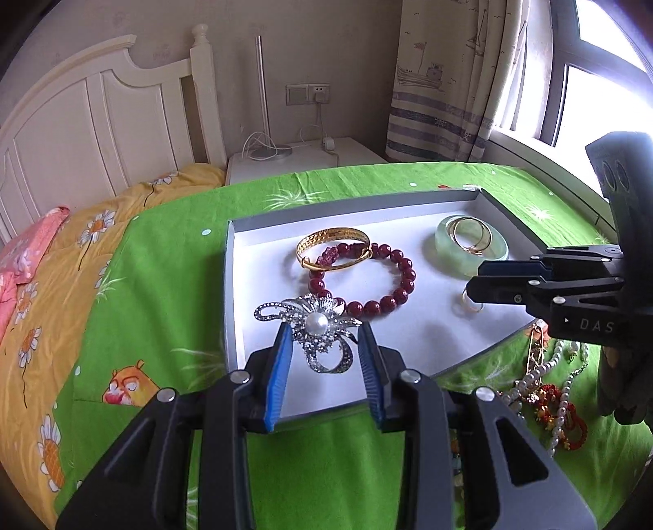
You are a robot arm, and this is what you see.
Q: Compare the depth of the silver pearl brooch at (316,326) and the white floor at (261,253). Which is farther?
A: The white floor.
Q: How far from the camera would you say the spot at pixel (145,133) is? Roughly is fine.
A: Around 66 cm.
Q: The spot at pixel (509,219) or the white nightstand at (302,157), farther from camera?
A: The white nightstand at (302,157).
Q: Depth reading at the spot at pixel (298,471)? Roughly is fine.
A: Around 10 cm.
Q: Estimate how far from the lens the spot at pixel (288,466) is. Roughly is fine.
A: Around 10 cm.
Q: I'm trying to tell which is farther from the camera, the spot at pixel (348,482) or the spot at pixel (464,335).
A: The spot at pixel (464,335).
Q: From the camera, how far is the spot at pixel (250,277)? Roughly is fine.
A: Around 20 cm.
